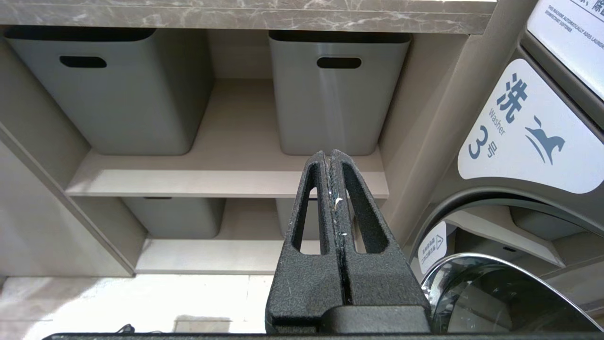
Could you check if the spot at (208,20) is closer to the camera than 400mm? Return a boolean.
true
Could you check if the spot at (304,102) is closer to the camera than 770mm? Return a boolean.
true
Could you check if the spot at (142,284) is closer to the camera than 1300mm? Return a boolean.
true
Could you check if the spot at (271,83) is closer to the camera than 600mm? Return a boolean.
false
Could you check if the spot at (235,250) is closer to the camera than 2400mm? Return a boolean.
true
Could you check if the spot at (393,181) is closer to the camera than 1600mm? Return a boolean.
true
